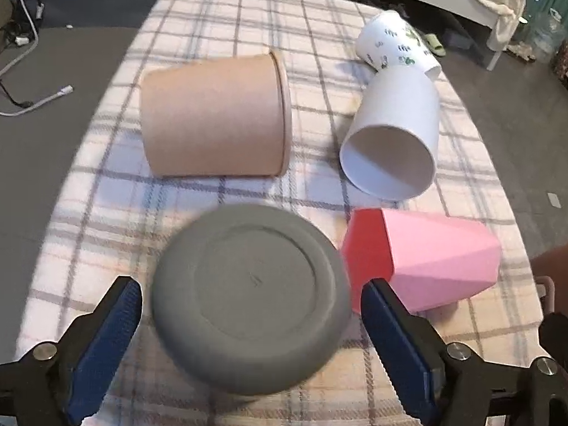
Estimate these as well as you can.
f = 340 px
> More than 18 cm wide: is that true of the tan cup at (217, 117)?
no
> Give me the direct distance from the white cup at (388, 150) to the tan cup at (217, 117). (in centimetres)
13.9 cm
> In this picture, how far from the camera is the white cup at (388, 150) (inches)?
9.9 in
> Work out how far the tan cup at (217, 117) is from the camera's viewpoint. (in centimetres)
19.4 cm
